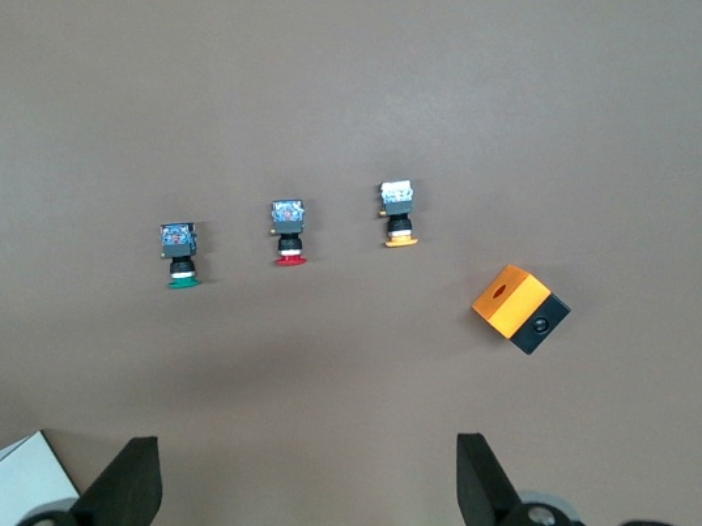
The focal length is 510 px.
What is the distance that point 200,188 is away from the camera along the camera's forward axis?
617mm

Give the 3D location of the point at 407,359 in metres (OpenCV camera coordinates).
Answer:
(0.072, 0.125, 0.656)

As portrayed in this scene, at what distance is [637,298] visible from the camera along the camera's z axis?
2.130 feet

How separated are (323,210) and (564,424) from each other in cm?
42.6

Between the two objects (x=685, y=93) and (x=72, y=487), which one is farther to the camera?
(x=72, y=487)

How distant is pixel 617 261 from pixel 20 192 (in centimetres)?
75.0

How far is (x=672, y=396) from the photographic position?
67.1 cm

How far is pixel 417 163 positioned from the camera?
0.617m

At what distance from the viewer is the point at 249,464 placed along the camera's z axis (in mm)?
674

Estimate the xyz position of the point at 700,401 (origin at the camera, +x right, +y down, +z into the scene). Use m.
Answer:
(0.462, 0.183, 0.673)

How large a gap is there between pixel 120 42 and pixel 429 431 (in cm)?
61.9

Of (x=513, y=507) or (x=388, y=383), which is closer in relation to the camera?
(x=513, y=507)

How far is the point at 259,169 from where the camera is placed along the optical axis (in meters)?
0.614

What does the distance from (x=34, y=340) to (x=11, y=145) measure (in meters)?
0.246

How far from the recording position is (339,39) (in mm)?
591

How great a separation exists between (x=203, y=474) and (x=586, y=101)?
0.683 m

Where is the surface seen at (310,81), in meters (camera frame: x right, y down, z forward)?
(-0.048, -0.216, 0.599)

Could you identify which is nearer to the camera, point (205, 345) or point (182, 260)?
point (182, 260)

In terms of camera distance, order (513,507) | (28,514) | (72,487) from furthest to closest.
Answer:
1. (72,487)
2. (28,514)
3. (513,507)

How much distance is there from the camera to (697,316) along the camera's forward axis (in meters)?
0.654

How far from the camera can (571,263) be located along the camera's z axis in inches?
25.20

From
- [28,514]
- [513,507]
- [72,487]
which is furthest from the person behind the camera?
[72,487]

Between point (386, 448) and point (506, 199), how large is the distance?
0.361 metres
